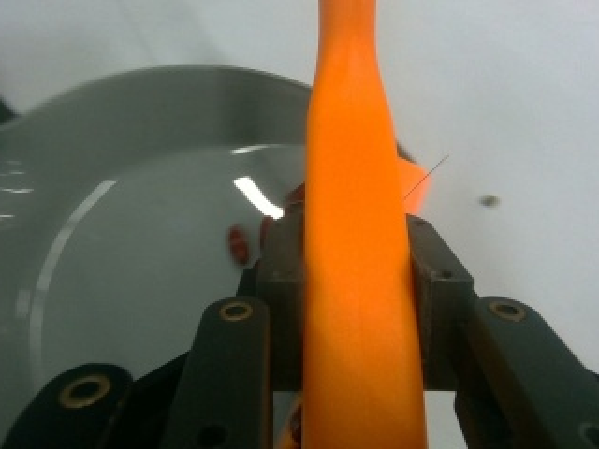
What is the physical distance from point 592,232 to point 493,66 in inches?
3.98

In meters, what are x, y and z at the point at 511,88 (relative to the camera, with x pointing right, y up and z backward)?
(0.108, 0.069, -0.204)

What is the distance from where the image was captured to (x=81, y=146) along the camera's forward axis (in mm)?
188

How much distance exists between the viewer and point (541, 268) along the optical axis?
0.159 m

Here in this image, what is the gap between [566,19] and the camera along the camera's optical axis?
228mm

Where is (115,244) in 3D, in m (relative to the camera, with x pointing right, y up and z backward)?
(-0.078, -0.008, -0.173)

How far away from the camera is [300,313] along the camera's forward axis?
7.9 centimetres

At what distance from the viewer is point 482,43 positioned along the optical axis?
0.220 m

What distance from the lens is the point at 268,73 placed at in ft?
0.680

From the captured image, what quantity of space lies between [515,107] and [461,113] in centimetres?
2.8

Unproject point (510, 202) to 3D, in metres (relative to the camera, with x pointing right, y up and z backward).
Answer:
(0.091, 0.009, -0.173)

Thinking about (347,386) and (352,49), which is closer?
(347,386)

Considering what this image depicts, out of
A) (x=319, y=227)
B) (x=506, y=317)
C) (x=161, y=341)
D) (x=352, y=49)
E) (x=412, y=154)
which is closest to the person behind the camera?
(x=506, y=317)

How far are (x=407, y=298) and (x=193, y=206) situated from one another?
0.400 ft

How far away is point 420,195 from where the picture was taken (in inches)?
6.94

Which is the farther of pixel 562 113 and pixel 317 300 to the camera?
pixel 562 113

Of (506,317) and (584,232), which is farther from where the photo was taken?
(584,232)

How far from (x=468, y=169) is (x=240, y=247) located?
0.108 meters

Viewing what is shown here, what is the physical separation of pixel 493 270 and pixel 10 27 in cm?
29.2

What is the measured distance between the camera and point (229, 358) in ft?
0.198

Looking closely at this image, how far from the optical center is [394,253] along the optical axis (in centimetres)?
8.6

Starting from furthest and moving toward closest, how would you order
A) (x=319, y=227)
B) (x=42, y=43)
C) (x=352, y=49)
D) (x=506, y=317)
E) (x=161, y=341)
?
(x=42, y=43), (x=161, y=341), (x=352, y=49), (x=319, y=227), (x=506, y=317)

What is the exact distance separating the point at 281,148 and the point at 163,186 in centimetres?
5.7
